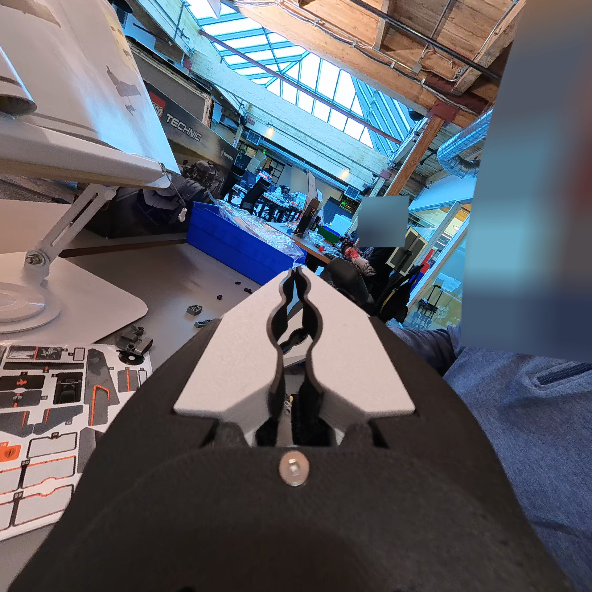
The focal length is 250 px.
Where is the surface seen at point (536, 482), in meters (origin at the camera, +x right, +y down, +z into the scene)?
(0.226, 0.176, 0.234)

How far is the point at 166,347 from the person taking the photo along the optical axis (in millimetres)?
296

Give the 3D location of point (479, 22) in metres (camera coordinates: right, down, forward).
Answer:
(1.990, -2.965, 2.691)

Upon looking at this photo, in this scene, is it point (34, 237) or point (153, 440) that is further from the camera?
point (34, 237)

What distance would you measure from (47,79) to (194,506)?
0.864 feet

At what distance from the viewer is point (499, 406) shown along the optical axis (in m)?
0.300

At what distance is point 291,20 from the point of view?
3524 millimetres

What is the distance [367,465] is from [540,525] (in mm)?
309

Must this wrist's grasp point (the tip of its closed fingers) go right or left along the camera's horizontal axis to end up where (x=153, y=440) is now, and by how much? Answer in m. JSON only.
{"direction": "left", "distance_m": 0.033}

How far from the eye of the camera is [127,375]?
239 millimetres

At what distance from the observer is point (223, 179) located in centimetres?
73.6

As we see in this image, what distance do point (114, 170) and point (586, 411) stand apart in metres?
0.487

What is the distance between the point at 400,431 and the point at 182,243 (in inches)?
25.78

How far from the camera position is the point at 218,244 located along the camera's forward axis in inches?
24.00

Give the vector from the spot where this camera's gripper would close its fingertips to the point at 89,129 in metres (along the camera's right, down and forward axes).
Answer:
(-0.157, -0.111, 0.037)

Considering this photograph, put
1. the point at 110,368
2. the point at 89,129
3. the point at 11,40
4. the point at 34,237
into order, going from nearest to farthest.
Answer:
1. the point at 11,40
2. the point at 89,129
3. the point at 110,368
4. the point at 34,237

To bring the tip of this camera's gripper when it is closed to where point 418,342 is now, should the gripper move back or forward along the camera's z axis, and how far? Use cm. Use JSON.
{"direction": "forward", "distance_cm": 29.5}

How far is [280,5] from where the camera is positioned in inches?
134.89

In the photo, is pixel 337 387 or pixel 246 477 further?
pixel 337 387

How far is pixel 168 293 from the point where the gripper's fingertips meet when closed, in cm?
31.7

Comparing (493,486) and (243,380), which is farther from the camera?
(243,380)

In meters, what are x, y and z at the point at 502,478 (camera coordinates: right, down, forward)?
(0.042, 0.038, 0.051)

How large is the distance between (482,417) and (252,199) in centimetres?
356.1

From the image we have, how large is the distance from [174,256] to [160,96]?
270 mm

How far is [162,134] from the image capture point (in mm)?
340

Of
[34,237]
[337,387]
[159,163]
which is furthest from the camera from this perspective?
[34,237]

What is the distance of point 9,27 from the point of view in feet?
0.488
